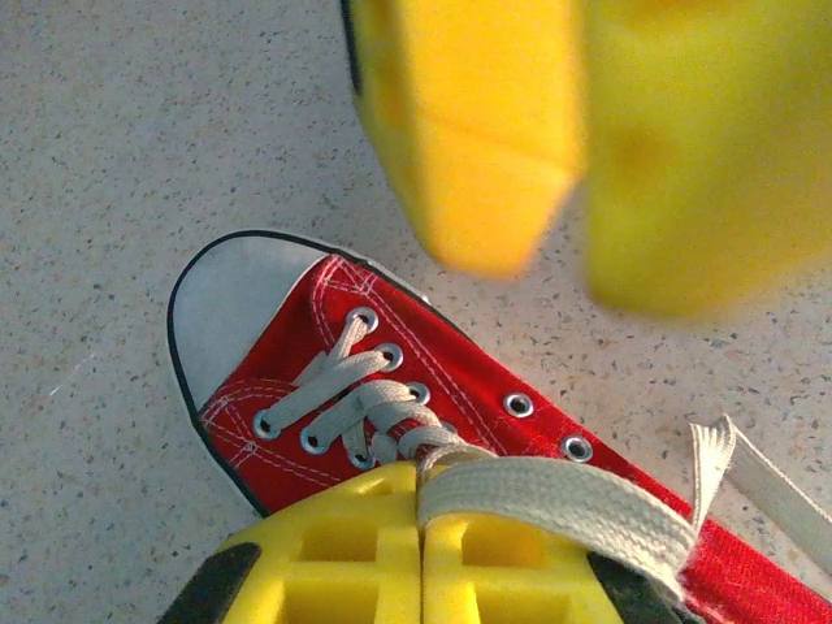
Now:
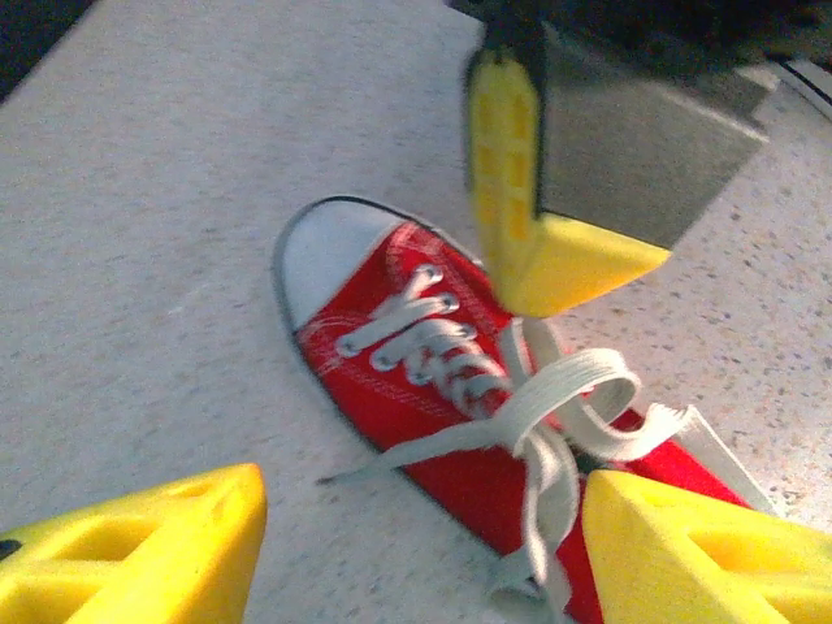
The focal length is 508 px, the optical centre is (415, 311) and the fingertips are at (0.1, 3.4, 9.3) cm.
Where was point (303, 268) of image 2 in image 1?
[203, 325]
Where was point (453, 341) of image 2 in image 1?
[402, 409]
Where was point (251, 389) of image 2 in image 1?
[152, 487]
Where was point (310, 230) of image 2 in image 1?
[209, 276]
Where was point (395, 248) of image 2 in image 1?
[320, 291]
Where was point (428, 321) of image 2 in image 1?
[368, 384]
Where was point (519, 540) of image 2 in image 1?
out of view
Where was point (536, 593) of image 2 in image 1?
out of view
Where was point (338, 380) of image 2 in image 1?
[256, 471]
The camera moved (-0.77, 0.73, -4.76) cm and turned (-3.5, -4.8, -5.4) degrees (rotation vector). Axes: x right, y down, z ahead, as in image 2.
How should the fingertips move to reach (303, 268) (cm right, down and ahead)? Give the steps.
Same point in image 1: (203, 325)
Lens distortion: small
With the camera's turn undone = (203, 325) rotated by (3.5, 4.8, 5.4) degrees = (252, 277)
Disparity in x = 252 - 303 = -51 px
Pixels from centre = 252 - 415 = -163 px
Depth = (focal length * move right - pixels from centre * move ahead) / disparity = (508 * (-0.77) - (-163) * (-4.76)) / (-51) = (-391.16 - 775.88) / (-51) = -1167.04 / (-51) = 22.9 cm
Right of the camera = (x - centre x) * depth / focal length = (303 - 415) * 22.9 / 508 = -5.0 cm
Down from the camera = (y - centre y) * depth / focal length = (268 - 311) * 22.9 / 508 = -1.9 cm
Offset = (right, down, depth) - fingertips = (-5.0, -1.9, 22.9) - (0.1, 3.4, 9.3) = (-5.1, -5.3, 13.6) cm
Would the fingertips close on that exact spot? no
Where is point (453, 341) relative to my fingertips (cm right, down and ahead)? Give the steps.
Same point in image 1: (402, 409)
Lens distortion: small
With the camera's turn undone = (402, 409) rotated by (3.5, 4.8, 5.4) degrees = (437, 378)
Disparity in y = 378 - 341 = 37 px
Pixels from centre = 378 - 311 = 67 px
Depth = (focal length * move down - pixels from centre * move ahead) / disparity = (508 * 0.73 - 67 * (-4.76)) / 37 = (370.84 - (-318.92)) / 37 = 689.76 / 37 = 18.6 cm
Right of the camera = (x - centre x) * depth / focal length = (453 - 415) * 18.6 / 508 = 1.4 cm
Down from the camera = (y - centre y) * depth / focal length = (341 - 311) * 18.6 / 508 = 1.1 cm
Offset = (right, down, depth) - fingertips = (1.4, 1.1, 18.6) - (0.1, 3.4, 9.3) = (1.3, -2.3, 9.3) cm
Would the fingertips close on that exact spot? no
